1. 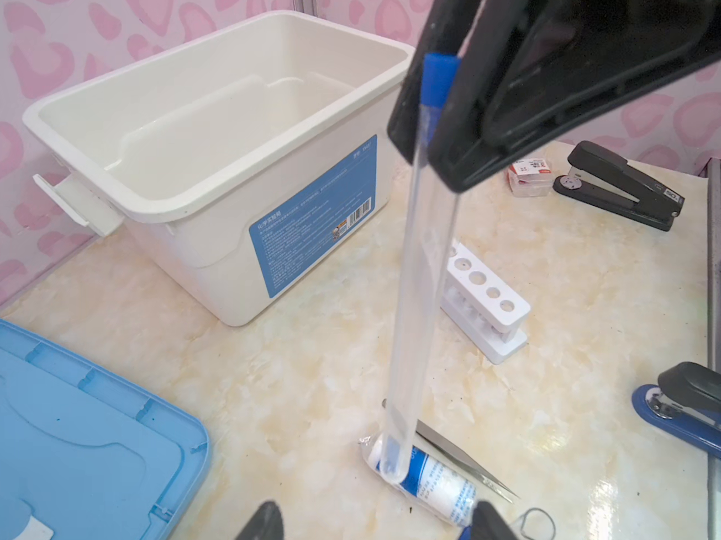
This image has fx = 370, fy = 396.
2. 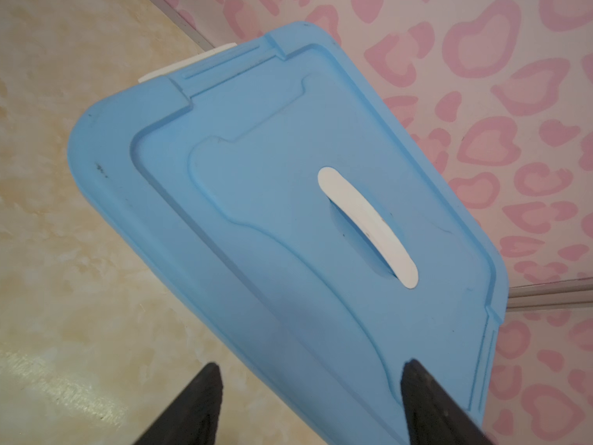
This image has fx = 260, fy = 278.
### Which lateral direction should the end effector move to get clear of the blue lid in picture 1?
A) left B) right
B

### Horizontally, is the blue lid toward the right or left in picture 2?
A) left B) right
A

